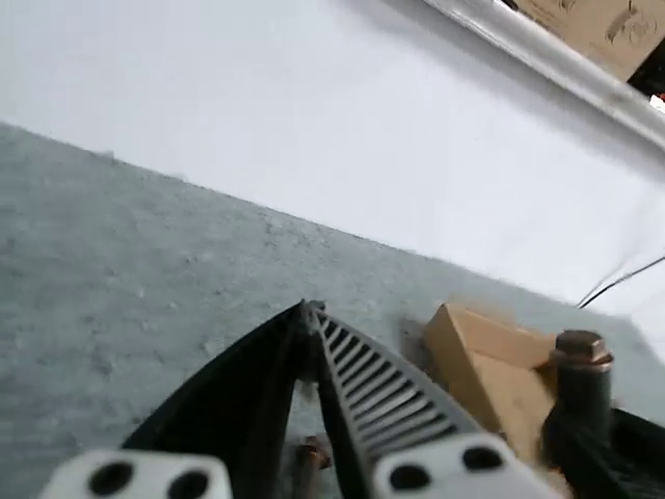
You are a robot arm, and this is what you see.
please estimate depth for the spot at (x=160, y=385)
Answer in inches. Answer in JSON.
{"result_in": 10.0}

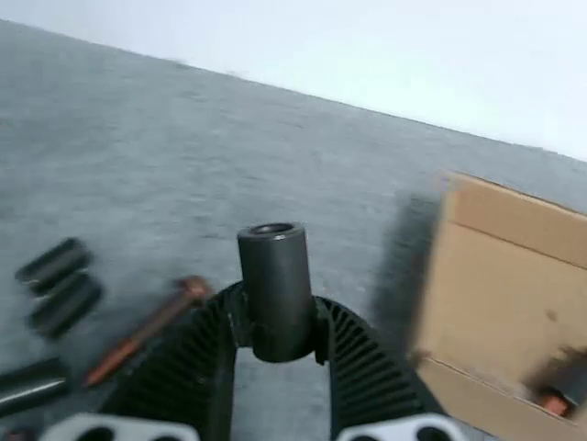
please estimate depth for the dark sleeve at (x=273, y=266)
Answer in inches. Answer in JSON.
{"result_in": 4.1}

